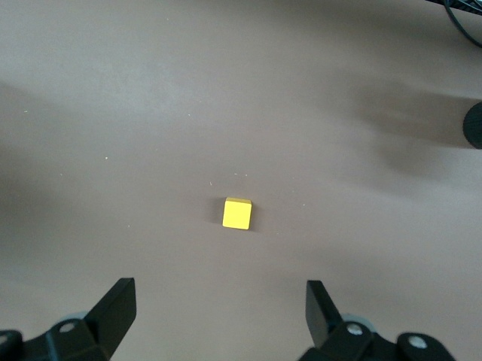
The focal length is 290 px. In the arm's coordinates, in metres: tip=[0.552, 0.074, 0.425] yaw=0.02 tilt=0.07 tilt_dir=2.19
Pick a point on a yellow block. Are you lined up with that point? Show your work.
Yellow block: pixel (236, 217)
Where the gripper would land: (243, 199)
Error right in the picture ≈ -0.012 m
Error up in the picture ≈ -0.030 m
Picture right, in the arm's axes = (cos(yaw), sin(yaw)) = (cos(0.02), sin(0.02)) = (1.000, 0.020)
Picture up, in the arm's axes = (-sin(yaw), cos(yaw)) = (-0.020, 1.000)
Move = error right × picture right + error up × picture up = -0.012 × (1.000, 0.020) + (-0.030) × (-0.020, 1.000) = (-0.011, -0.030) m
Target = tip + move = (0.552, 0.074) + (-0.011, -0.030) = (0.541, 0.044) m
Distance to move = √((-0.011)² + (-0.030)²) = 0.032 m
Lined up (within 0.02 m)? 0.032 ≥ 0.02, so no
